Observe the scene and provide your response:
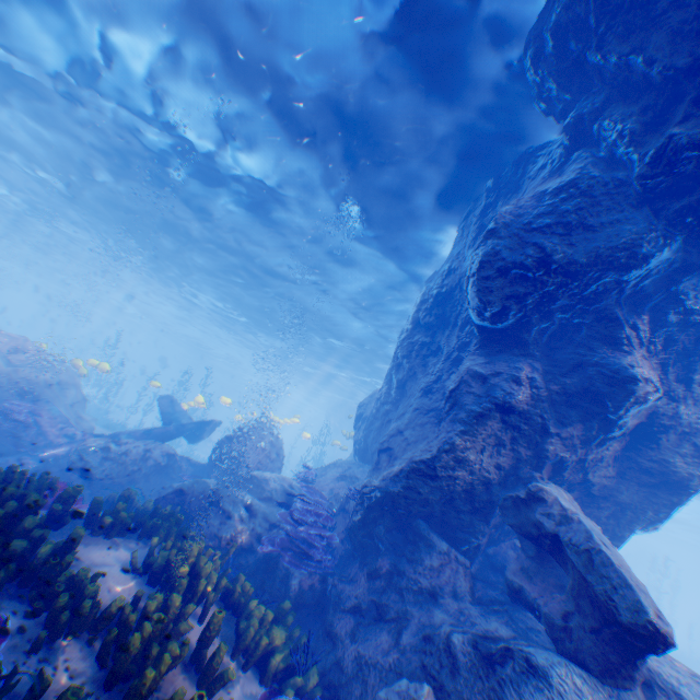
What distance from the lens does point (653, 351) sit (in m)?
7.19

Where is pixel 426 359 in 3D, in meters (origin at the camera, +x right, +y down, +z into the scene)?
(2.51, 0.31, 11.55)

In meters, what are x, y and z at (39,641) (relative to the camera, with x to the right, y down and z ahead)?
(-3.38, 3.18, 3.81)

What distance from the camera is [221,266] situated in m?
21.9

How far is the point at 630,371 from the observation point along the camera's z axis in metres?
6.52

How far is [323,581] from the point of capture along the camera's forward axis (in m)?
7.49

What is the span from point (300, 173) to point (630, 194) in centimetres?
953

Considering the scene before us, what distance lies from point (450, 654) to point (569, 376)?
5.37 metres

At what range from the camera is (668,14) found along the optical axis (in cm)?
486

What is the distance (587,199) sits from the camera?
630 cm

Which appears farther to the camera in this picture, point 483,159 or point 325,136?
point 325,136

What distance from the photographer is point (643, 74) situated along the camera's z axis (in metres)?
5.31

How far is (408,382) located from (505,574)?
6.45 meters

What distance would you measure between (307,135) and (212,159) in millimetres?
4679

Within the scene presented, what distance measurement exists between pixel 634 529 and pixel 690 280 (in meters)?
5.84

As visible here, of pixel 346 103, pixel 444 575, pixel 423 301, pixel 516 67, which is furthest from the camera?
pixel 423 301

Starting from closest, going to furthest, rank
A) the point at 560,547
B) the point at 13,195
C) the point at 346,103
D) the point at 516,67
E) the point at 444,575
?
the point at 560,547 → the point at 444,575 → the point at 516,67 → the point at 346,103 → the point at 13,195

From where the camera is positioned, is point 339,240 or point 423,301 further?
point 339,240

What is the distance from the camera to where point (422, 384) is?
10945 mm

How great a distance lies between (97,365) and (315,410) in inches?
2126

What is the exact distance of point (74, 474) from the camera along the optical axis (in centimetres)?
1220

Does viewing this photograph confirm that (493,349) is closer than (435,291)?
Yes

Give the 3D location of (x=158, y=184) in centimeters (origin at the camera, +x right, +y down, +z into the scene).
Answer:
(-879, -759, 1603)
